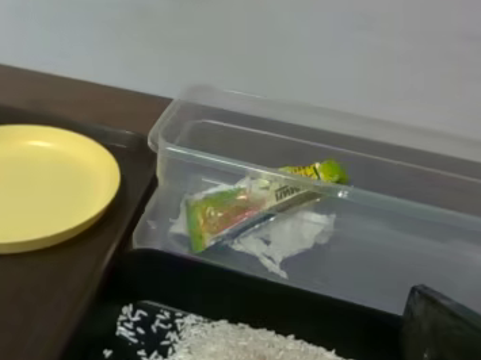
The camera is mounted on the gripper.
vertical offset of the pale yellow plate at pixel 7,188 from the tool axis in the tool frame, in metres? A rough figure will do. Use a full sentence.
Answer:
The TCP, moving up or down in gripper coordinates to center on the pale yellow plate at pixel 7,188, needs to go 0.11 m down.
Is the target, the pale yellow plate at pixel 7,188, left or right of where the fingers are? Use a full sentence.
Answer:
Relative to my fingers, the pale yellow plate at pixel 7,188 is on my left.
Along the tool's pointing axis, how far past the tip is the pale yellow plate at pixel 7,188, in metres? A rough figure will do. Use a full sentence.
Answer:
To be level with the pale yellow plate at pixel 7,188, the gripper must still advance 0.28 m.
